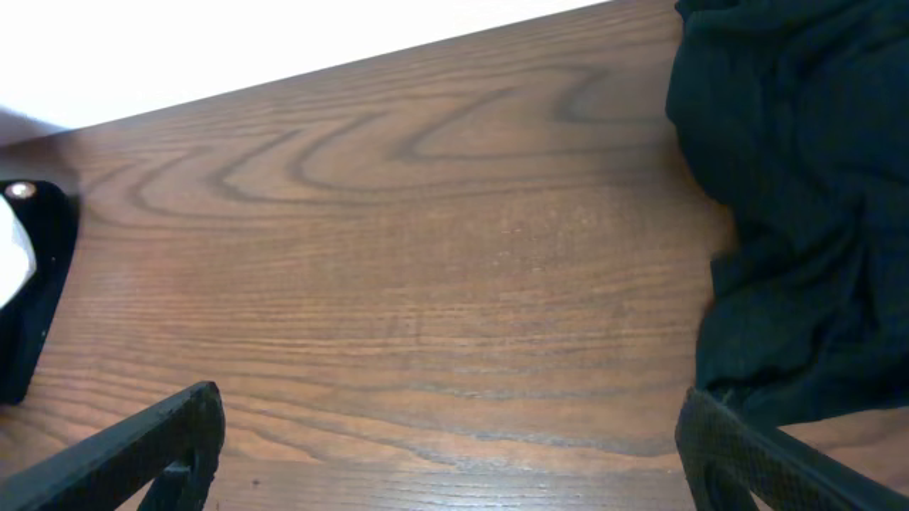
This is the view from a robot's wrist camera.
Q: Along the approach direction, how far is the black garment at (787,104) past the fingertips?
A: Depth-wise, along the approach, the black garment at (787,104) lies in front of the fingers by 214 millimeters.
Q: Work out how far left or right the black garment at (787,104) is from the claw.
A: Measured left/right from the fingertips, the black garment at (787,104) sits 200 millimeters right.
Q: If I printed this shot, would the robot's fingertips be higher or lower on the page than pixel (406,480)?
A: In the shot, the robot's fingertips appear higher than pixel (406,480).
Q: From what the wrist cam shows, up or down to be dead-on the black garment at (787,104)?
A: From the wrist cam's viewpoint, getting the tool on the black garment at (787,104) means going up.
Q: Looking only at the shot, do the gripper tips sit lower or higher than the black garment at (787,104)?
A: The gripper tips are lower in the shot.
